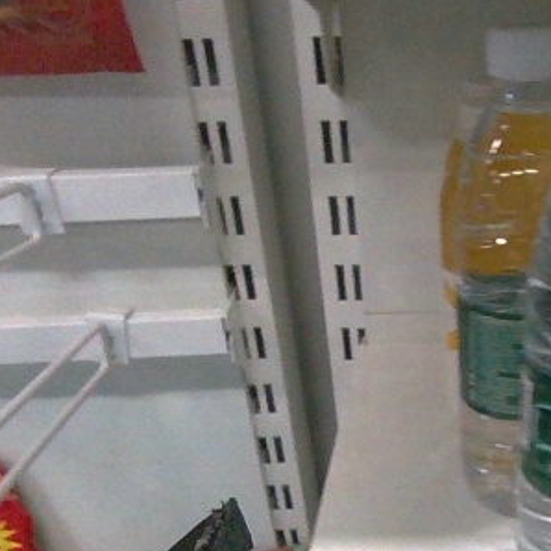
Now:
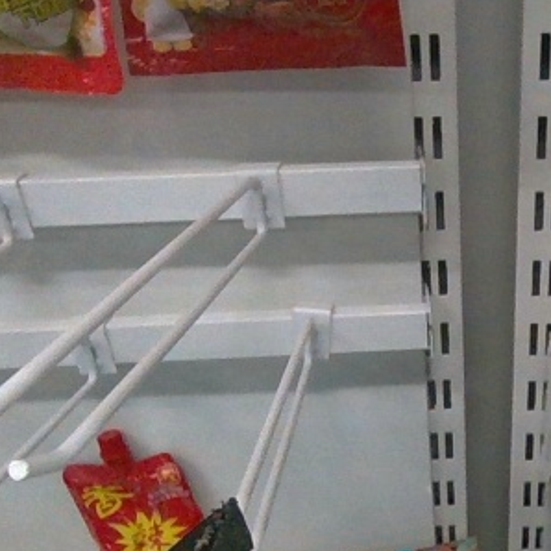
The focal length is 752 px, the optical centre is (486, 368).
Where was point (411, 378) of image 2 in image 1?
[229, 382]
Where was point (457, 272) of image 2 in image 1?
[263, 277]
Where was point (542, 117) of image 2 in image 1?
[325, 121]
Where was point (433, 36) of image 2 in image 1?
[206, 40]
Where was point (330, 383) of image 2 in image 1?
[147, 388]
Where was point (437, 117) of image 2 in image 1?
[221, 121]
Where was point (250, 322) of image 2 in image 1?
[42, 327]
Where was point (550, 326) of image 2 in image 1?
[361, 330]
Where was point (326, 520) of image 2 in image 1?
[162, 524]
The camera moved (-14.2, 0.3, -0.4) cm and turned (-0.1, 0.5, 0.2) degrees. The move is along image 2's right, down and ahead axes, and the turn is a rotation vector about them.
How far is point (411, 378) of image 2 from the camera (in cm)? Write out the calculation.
In image 1: (229, 382)
Lens distortion: small
Without the rotation = (229, 382) rotated by (0.1, -0.5, -0.2) degrees = (222, 382)
Parallax in x = 222 - 411 = -189 px
Pixels from centre = 222 - 486 = -264 px
Depth = (focal length * move right - pixels from centre * move ahead) / parallax = (752 * (-14.2) - (-264) * (-0.4)) / (-189) = (-10678.4 - 105.6) / (-189) = -10784 / (-189) = 57.1 cm
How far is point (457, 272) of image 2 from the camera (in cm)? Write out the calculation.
In image 1: (263, 277)
Lens distortion: small
Without the rotation = (263, 277) rotated by (0.1, -0.5, -0.2) degrees = (255, 276)
Parallax in x = 255 - 457 = -202 px
Pixels from centre = 255 - 486 = -231 px
Depth = (focal length * move right - pixels from centre * move ahead) / parallax = (752 * (-14.2) - (-231) * (-0.4)) / (-202) = (-10678.4 - 92.4) / (-202) = -10770.8 / (-202) = 53.3 cm
